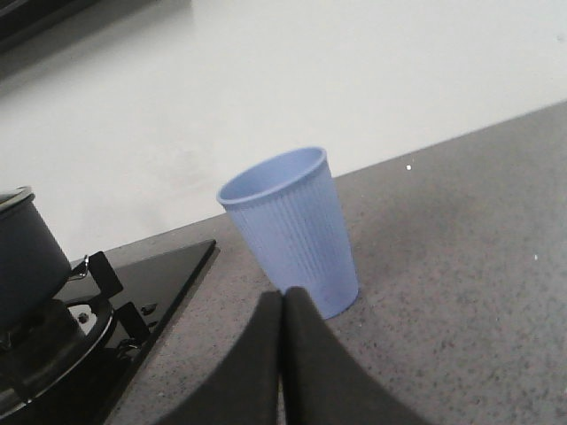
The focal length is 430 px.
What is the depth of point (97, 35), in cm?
55.3
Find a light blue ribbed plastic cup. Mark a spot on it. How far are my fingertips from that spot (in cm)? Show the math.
Where the fingertips would meet: pixel (289, 320), depth: about 11.7 cm
Light blue ribbed plastic cup: pixel (282, 204), depth: about 25.9 cm
Forward = object depth - fingertip depth = 25.9 - 11.7 = 14.2 cm
Right of the fingertips: about -0.3 cm
Down from the fingertips: about -3.1 cm
Distance = sqrt(forward^2 + right^2 + down^2) = sqrt(14.2^2 + (-0.3)^2 + (-3.1)^2) = 14.5 cm
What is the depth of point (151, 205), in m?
0.636
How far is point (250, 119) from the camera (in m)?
0.569
